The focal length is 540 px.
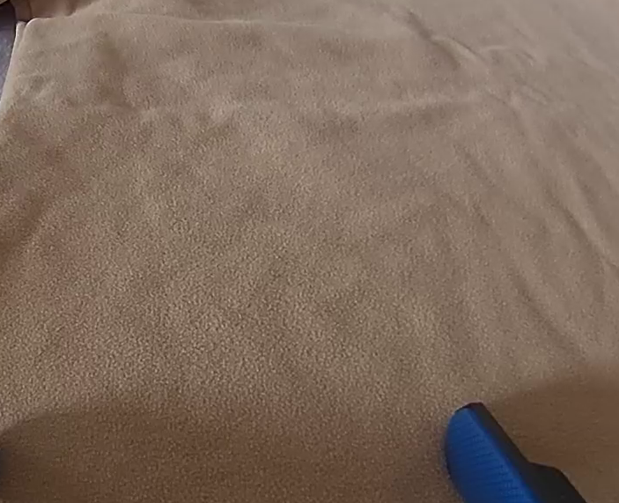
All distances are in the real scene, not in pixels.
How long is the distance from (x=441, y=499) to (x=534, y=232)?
9.0 centimetres

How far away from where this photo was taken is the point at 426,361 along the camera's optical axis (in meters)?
0.126

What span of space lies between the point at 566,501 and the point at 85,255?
12.3 centimetres

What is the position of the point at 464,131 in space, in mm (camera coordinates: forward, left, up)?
(188, -57, 43)

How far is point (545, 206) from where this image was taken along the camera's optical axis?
0.168m

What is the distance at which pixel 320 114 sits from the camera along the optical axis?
0.182 metres

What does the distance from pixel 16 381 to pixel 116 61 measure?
13.3 cm

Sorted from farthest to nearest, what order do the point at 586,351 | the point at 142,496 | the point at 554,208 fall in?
the point at 554,208 > the point at 586,351 > the point at 142,496

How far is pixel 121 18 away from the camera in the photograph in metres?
0.208

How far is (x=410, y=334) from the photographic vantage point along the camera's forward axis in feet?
0.429

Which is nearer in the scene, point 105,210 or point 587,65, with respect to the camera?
point 105,210

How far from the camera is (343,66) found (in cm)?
20.5

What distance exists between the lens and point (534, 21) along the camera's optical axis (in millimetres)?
268

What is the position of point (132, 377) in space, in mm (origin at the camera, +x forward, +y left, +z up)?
(113, 39, -28)

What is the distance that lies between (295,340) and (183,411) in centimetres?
3.1

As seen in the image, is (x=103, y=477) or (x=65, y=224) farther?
(x=65, y=224)

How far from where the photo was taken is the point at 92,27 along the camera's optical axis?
7.98 inches

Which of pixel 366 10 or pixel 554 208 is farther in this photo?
pixel 366 10

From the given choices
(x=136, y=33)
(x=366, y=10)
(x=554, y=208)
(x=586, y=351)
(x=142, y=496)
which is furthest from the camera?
(x=366, y=10)

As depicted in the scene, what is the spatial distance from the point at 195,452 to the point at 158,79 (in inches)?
5.38

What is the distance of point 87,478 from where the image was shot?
0.097 meters

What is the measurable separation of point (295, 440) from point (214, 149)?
0.094 metres

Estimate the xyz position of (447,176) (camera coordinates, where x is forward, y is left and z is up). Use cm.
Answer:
(17.1, -4.5, 2.4)
